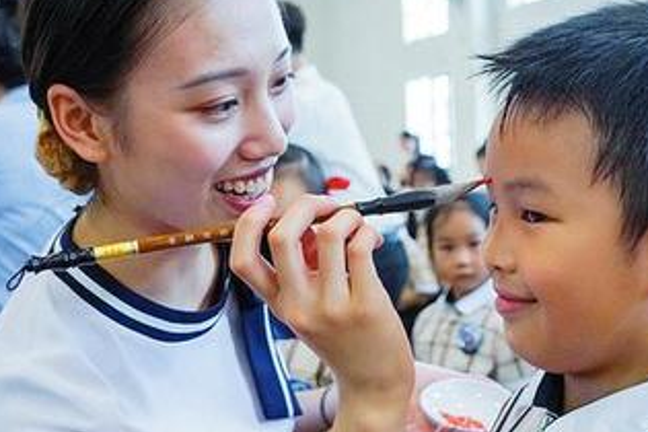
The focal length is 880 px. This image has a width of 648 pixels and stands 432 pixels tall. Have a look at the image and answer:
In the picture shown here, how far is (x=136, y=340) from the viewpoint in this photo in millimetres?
843

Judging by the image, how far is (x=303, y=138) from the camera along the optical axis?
7.58ft

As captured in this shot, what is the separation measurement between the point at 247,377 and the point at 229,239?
0.24 meters

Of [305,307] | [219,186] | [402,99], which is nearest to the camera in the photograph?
[305,307]

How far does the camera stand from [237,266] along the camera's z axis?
745 mm

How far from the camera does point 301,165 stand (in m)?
2.13

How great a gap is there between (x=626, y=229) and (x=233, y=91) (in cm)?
38

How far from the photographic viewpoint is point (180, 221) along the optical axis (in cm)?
88

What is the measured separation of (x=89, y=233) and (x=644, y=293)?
0.55m

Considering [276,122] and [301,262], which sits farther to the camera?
[276,122]

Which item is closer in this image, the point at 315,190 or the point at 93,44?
the point at 93,44

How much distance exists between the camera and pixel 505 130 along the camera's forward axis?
821mm

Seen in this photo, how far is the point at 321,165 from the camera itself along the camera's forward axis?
2286 mm

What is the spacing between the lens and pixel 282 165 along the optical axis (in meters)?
2.09

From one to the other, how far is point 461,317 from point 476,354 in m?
0.15

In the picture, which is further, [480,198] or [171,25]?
[480,198]

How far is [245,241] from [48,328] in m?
0.21

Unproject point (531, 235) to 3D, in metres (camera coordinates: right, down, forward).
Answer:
(0.19, 0.02, 0.78)

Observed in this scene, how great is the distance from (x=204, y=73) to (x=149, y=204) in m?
0.15

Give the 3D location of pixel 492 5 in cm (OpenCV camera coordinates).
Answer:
(157, -196, 823)

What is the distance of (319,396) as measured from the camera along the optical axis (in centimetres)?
114

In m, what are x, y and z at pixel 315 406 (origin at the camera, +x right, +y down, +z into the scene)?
(-0.01, 0.24, 1.12)

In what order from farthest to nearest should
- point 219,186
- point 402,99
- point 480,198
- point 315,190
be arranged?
point 402,99
point 480,198
point 315,190
point 219,186
